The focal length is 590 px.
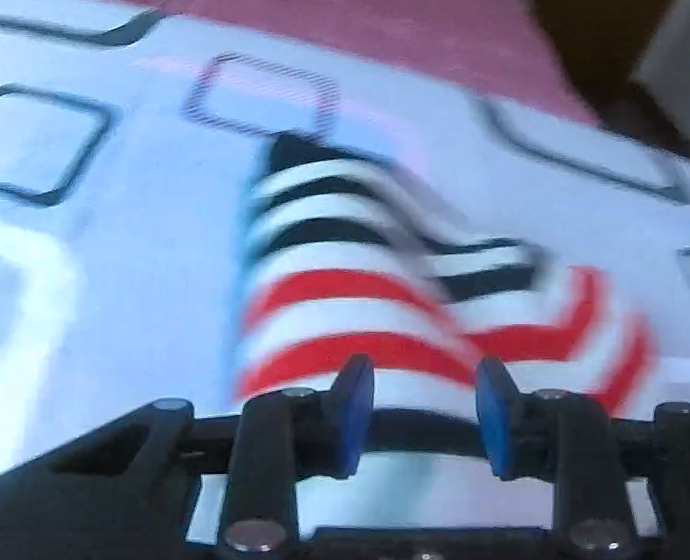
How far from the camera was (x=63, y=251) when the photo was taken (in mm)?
272

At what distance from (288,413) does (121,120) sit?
32.0 cm

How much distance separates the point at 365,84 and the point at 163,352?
320 millimetres

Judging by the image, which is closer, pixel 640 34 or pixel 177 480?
pixel 177 480

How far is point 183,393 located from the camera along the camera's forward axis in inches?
9.46

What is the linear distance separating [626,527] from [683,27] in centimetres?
369.0

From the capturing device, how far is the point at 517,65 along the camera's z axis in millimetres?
1280

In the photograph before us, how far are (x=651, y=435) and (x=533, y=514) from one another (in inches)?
6.82

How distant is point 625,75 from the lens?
3100 millimetres

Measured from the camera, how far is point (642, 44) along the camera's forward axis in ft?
9.780

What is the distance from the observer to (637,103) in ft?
9.686

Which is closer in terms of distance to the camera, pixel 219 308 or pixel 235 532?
pixel 235 532

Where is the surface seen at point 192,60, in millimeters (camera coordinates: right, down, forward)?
(-126, -170, 431)

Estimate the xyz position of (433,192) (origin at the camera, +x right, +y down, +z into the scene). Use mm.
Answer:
(60, -60, 392)

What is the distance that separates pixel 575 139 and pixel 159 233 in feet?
1.346

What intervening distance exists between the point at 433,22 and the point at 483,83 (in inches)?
11.90

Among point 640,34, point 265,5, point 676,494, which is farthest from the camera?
point 640,34

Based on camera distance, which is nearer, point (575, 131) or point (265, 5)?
point (575, 131)

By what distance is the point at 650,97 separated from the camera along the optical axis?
3.041 metres

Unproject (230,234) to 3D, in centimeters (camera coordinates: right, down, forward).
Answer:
(-6.3, -2.4, 31.5)

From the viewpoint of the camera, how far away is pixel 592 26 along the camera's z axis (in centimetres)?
290.0

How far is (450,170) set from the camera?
0.421m

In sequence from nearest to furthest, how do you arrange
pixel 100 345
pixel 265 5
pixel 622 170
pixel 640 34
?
pixel 100 345 → pixel 622 170 → pixel 265 5 → pixel 640 34
